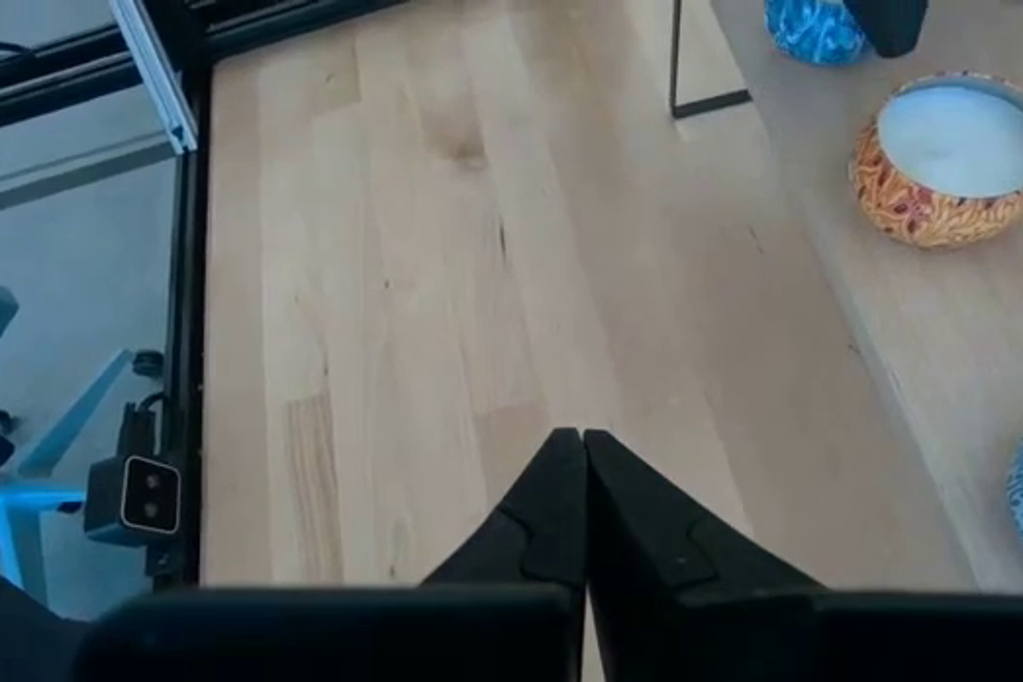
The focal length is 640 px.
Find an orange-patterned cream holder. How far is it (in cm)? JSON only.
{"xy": [957, 147], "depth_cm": 22.2}
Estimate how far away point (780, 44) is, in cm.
29.3
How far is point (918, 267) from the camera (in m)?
0.24
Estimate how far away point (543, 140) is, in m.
0.49
